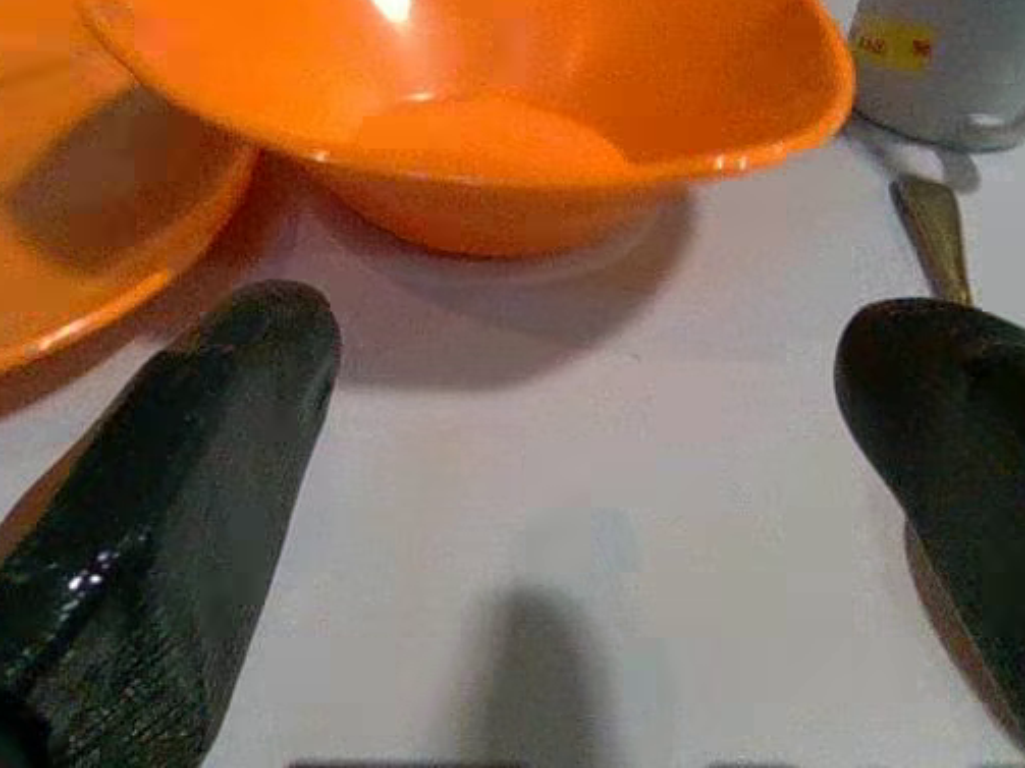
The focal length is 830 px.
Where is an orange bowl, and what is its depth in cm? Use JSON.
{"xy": [500, 76], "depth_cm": 27.9}
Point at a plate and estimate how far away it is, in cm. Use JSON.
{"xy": [47, 192], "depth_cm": 21.6}
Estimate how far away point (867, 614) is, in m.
0.140
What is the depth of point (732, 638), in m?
0.134
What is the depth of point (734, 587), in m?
0.142
